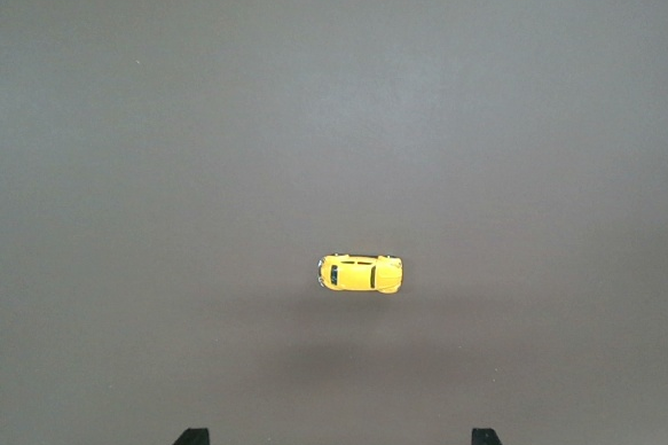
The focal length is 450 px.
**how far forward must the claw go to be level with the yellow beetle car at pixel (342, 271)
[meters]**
0.403 meters

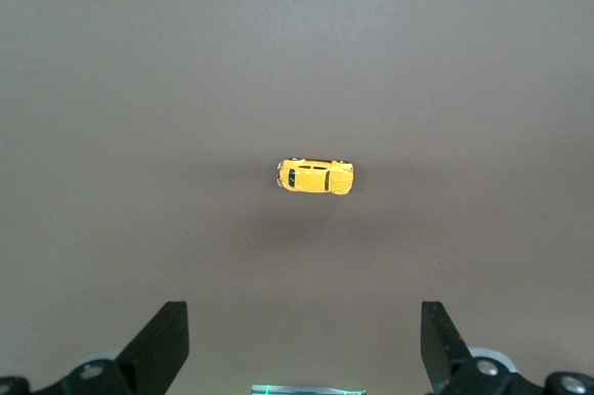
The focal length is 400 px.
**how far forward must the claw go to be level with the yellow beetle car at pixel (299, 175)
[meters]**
0.393 meters

